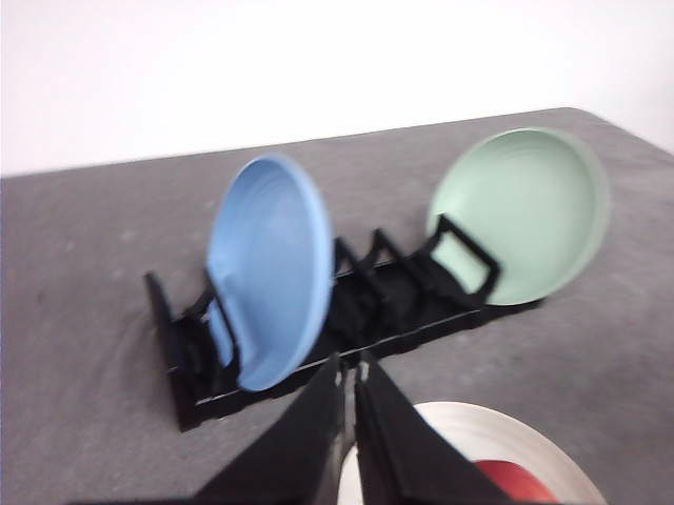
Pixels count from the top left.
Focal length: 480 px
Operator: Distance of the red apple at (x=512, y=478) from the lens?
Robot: Around 31.4 centimeters
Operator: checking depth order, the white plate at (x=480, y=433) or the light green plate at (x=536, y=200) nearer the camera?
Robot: The white plate
